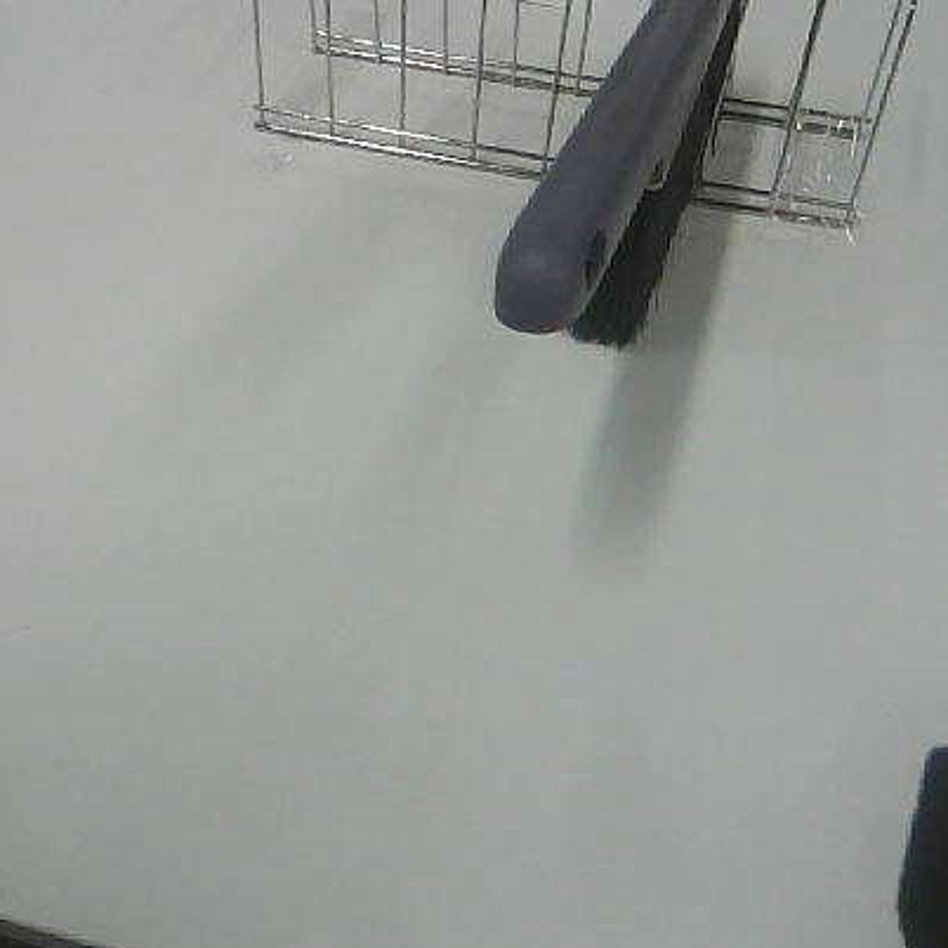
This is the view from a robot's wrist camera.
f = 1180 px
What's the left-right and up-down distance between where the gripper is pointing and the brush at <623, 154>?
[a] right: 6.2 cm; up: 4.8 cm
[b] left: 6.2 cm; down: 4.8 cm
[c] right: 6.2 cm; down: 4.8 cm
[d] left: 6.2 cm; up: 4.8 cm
a
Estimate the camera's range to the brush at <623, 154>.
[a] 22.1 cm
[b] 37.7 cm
b
